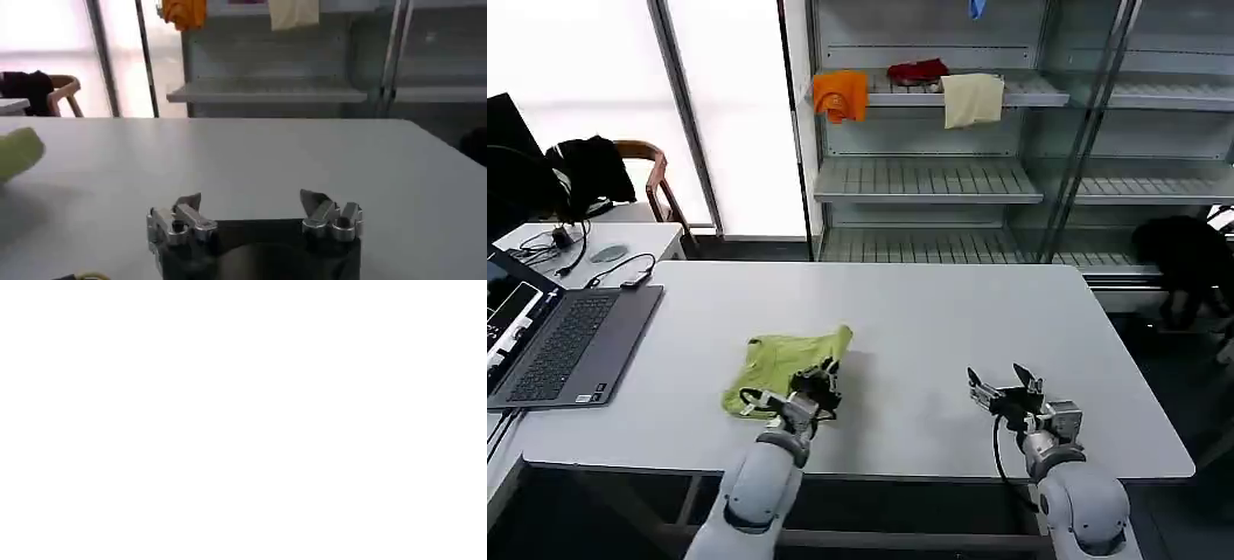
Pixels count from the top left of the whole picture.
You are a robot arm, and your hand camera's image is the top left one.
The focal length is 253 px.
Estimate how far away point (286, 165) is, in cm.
39.7
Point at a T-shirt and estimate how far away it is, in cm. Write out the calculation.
Location: (17, 151)
Edges: (22, 128), (22, 172)
Apparent size = 172 - 128 = 44 px
Actual size ~ 5.7 cm
Depth = focal length * actual size / apparent size = 253 * 5.7 / 44 = 32.8 cm
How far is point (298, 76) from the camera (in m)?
1.447
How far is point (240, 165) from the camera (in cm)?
40.2
